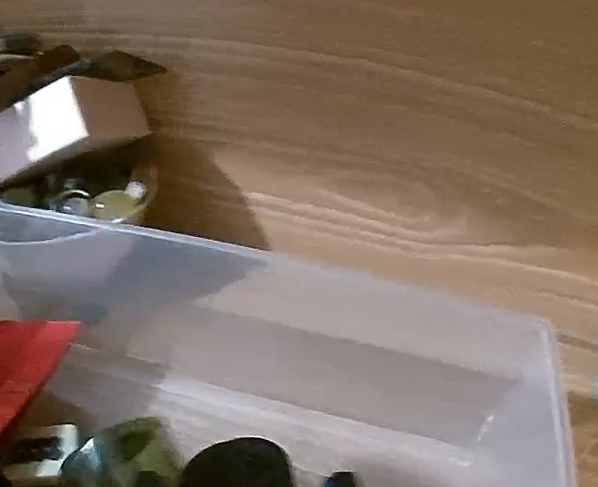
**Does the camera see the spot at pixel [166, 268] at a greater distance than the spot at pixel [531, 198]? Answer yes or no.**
No

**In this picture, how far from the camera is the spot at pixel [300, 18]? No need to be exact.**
The camera is separated from the spot at pixel [300, 18] by 11 inches.

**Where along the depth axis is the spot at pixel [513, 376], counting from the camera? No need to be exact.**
The spot at pixel [513, 376] has a depth from the camera of 8 inches.

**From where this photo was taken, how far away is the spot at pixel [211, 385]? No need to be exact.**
In this image, the depth of the spot at pixel [211, 385] is roughly 10 inches.

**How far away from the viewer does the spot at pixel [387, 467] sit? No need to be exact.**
The spot at pixel [387, 467] is at a depth of 9 inches.

